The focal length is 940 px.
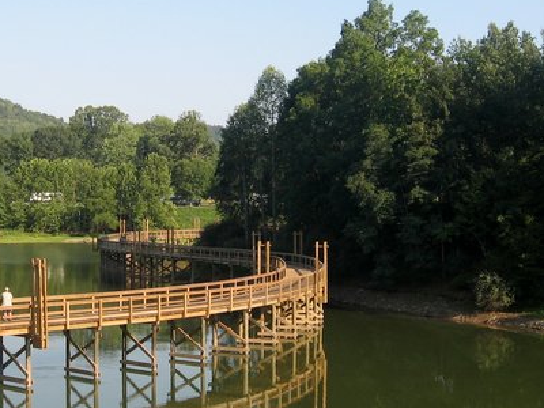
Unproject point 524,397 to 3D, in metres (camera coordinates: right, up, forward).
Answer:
(7.23, -5.60, 28.02)

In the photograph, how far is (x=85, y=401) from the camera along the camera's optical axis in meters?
25.2

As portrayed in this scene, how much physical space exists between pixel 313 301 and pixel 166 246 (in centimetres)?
1877

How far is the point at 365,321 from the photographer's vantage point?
42.1 m

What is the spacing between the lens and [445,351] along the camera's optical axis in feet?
116

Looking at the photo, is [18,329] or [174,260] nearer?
[18,329]

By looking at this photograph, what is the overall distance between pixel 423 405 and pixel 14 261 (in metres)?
51.9

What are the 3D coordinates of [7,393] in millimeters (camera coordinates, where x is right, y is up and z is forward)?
(-7270, -5235, 25282)

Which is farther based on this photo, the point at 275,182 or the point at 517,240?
the point at 275,182

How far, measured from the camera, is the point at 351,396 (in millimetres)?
27542

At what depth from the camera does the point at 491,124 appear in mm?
46142

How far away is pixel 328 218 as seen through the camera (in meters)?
52.1

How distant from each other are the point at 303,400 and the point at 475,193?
20.1 metres

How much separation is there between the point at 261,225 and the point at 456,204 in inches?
869

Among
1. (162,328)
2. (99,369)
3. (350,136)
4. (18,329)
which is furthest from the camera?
(350,136)

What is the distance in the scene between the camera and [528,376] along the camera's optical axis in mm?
31073

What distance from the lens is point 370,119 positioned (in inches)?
1975

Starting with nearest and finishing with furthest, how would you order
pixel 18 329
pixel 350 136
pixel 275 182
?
pixel 18 329 < pixel 350 136 < pixel 275 182

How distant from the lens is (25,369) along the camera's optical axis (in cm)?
2617

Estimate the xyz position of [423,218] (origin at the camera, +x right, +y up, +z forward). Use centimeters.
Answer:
(724, -70, 4636)

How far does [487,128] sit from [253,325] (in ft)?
54.7

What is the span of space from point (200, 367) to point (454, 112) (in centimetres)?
2287

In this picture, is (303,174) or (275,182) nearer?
(303,174)
